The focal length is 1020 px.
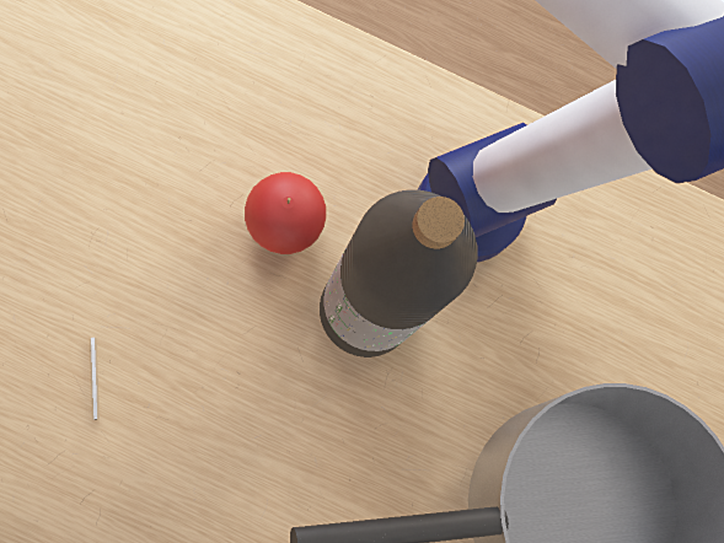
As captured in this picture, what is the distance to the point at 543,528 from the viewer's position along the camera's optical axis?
918 mm

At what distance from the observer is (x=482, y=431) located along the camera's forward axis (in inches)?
36.74

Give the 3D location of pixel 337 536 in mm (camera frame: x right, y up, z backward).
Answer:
(-18, -197, -757)

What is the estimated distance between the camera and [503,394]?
94.4cm

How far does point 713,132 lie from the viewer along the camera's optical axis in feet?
1.63

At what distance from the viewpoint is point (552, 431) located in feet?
3.08

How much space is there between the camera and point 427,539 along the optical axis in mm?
784

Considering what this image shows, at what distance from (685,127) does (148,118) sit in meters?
0.57

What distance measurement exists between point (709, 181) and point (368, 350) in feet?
3.34

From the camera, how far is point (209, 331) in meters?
0.92

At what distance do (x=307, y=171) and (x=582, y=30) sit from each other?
0.45 meters

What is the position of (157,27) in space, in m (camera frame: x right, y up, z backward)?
(-0.197, 0.236, -0.974)

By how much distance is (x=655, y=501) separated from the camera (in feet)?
3.08

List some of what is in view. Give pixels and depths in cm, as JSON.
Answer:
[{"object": "bottle", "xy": [397, 272], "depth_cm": 68.4}, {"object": "pot", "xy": [584, 499], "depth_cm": 92.9}]

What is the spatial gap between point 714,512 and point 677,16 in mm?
503
